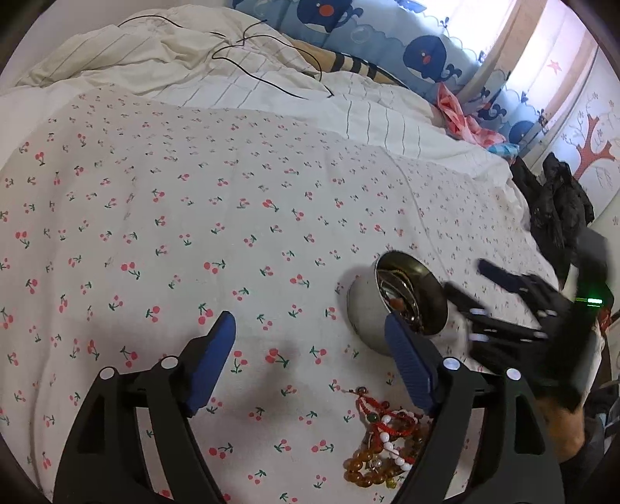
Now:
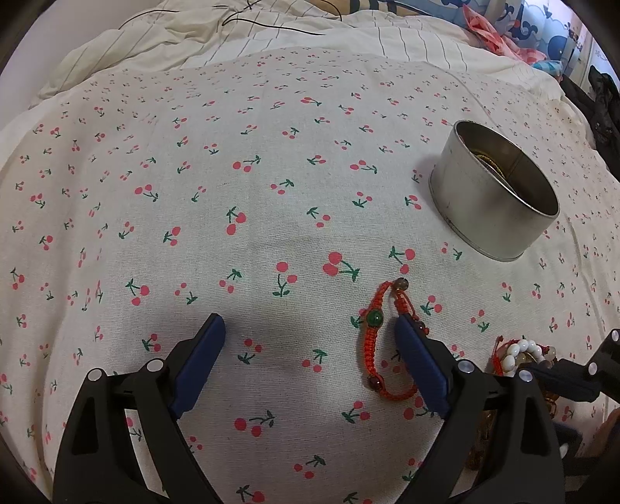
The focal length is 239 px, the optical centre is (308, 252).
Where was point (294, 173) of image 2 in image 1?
[249, 283]
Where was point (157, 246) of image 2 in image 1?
[141, 320]
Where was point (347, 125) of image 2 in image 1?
[294, 233]
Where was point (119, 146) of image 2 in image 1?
[97, 192]
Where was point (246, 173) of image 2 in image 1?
[214, 274]
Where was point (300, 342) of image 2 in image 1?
[248, 403]
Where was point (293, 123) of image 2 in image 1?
[253, 229]
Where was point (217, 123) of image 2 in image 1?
[191, 210]
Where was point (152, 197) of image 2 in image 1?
[135, 275]
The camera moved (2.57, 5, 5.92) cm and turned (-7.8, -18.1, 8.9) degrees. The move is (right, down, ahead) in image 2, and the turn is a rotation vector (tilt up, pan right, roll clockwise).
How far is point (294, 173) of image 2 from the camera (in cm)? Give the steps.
Match in image 1: (249, 283)
Lens distortion: small
Without the rotation = (249, 283) rotated by (7.8, 18.1, -8.9) degrees = (328, 252)
Parallax in y = 252 − 173 = 79 px
Pixels from centre = 252 − 252 = 0 px
Depth = (focal length × move down − pixels from centre × move ahead) ÷ parallax = (239 × 5 − 0 × 5.92) ÷ 79 = (1195 − 0) ÷ 79 = 1195 ÷ 79 = 15.1 cm
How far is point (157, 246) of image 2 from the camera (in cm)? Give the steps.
Match in image 1: (141, 320)
Lens distortion: too large to triangulate
Estimated depth ≈ 12.9 cm
